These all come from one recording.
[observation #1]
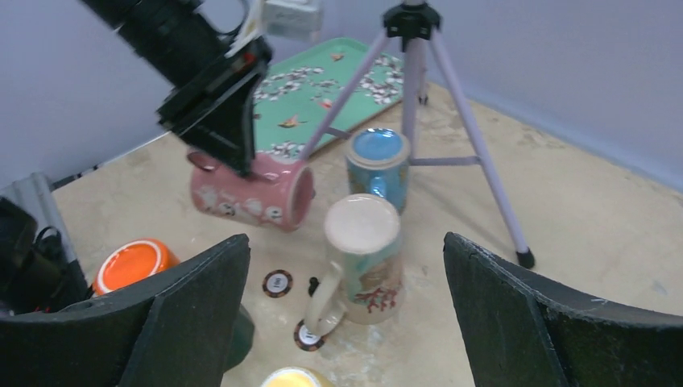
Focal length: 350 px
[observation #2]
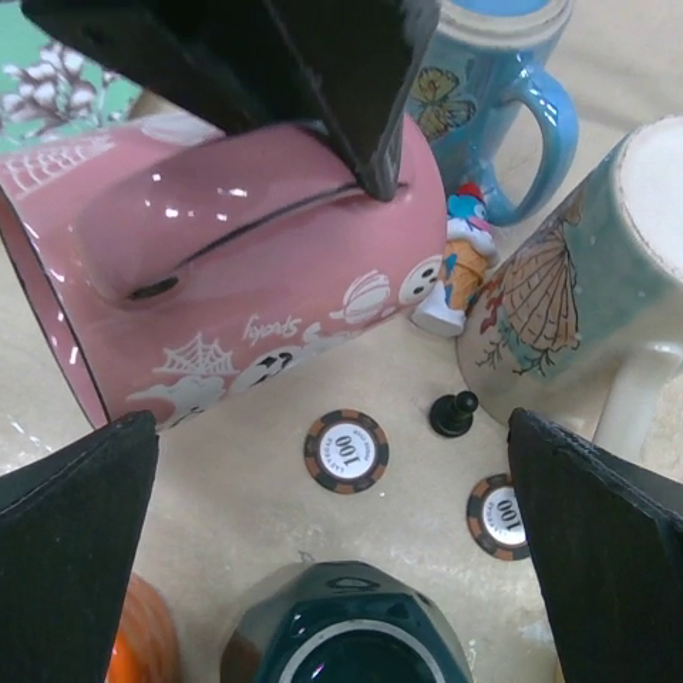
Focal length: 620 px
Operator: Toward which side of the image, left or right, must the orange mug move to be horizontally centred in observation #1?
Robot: Right
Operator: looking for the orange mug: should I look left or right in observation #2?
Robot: Left
